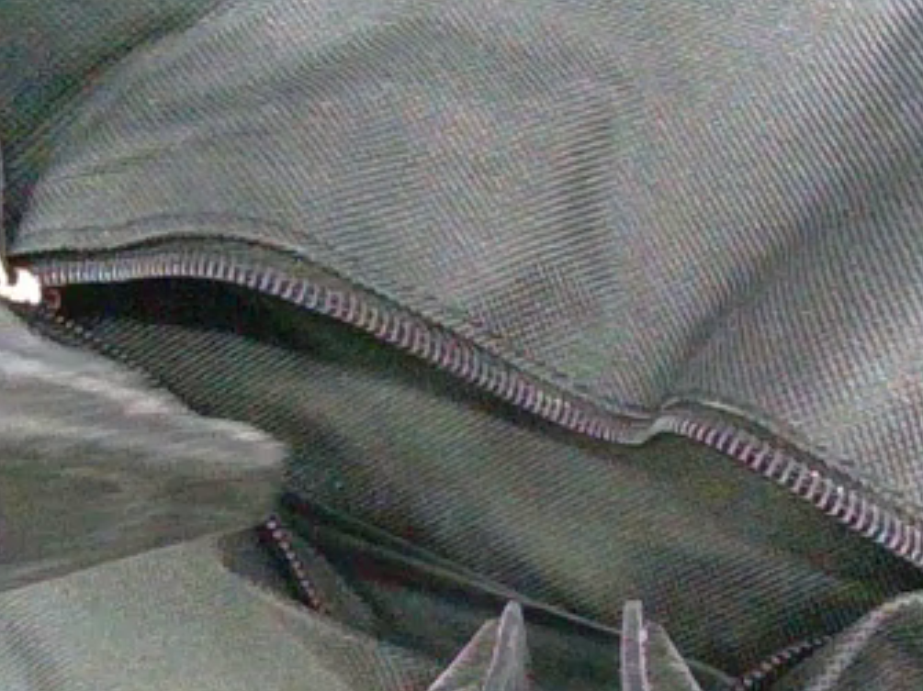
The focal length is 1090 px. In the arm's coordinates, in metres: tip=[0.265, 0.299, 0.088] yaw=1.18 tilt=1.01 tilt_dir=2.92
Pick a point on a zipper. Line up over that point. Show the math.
Zipper: at (265, 271)
Where the gripper would land: (609, 650)
Offset right in the picture ≈ -0.040 m
Offset up in the picture ≈ 0.054 m
Picture right, in the arm's axes = (cos(yaw), sin(yaw)) = (cos(1.18), sin(1.18)) = (0.381, 0.925)
Picture up, in the arm's axes = (-sin(yaw), cos(yaw)) = (-0.925, 0.381)
Move = offset right · picture right + offset up · picture up = -0.040 · (0.381, 0.925) + 0.054 · (-0.925, 0.381) = (-0.065, -0.016) m
Target = tip + move = (0.265, 0.299) + (-0.065, -0.016) = (0.200, 0.283) m
Length of the move = √((-0.065)² + (-0.016)²) = 0.067 m
Lined up already (within 0.02 m)? 0.067 ≥ 0.02, so no
